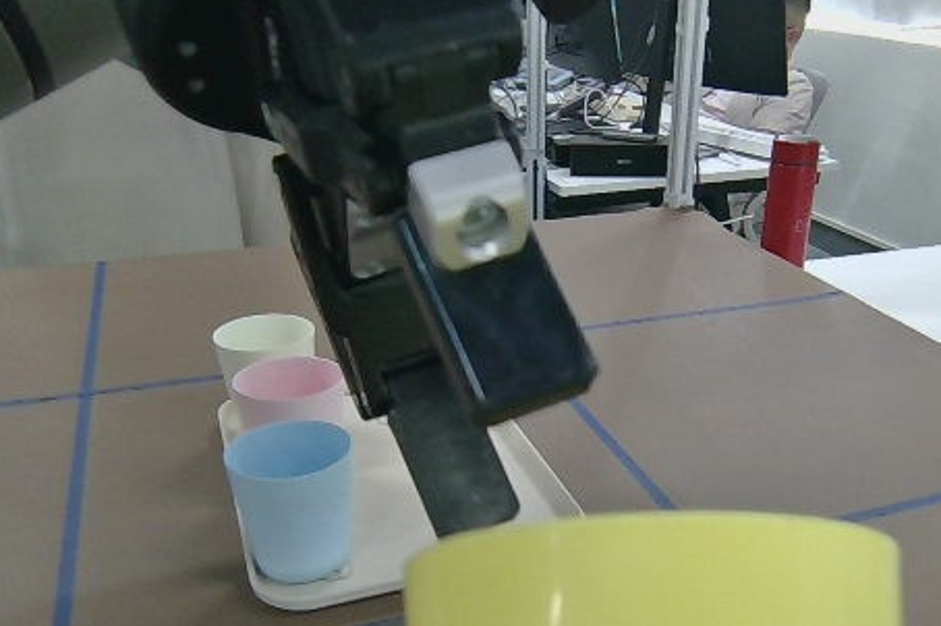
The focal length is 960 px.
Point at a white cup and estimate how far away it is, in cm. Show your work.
Location: (245, 343)
Edges: (218, 364), (307, 320)
Size in the image = √((307 − 218)² + (364 − 320)²) = 99 px
Real size ≈ 8.0 cm
Distance = focal length × real size ÷ size in the image = 960 × 8.0 ÷ 99 = 77.6 cm
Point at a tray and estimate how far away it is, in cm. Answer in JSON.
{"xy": [392, 529], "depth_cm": 65.8}
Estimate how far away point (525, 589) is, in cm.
12.8
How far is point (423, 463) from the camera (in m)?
0.29
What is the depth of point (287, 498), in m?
0.56
